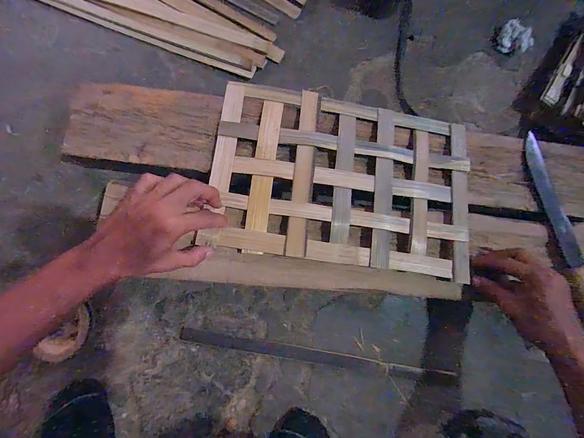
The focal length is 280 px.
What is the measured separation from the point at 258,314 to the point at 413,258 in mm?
230

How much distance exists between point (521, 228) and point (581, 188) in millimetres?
175

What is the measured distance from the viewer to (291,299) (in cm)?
41.3

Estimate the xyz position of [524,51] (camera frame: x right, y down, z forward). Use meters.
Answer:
(0.390, -0.281, 0.471)

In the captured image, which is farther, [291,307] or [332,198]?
[291,307]

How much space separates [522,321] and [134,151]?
0.563 meters

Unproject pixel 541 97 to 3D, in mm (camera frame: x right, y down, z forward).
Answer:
(408, -200, 459)

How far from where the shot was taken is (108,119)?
14.66 inches

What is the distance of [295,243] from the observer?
35.5 cm

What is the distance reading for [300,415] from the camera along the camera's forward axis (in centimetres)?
39.4

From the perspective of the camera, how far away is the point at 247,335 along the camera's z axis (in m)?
0.405

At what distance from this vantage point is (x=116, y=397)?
0.382 m

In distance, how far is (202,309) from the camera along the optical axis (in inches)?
15.78

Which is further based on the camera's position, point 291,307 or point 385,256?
point 291,307

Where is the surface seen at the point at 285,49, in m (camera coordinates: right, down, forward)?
(-0.010, -0.275, 0.455)

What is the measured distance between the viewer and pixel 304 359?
1.339ft

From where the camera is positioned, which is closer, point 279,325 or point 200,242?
point 200,242

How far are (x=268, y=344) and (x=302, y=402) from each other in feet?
0.312

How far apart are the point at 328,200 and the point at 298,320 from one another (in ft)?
0.598

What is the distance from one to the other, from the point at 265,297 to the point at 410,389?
0.847 feet

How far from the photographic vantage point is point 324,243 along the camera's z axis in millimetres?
362
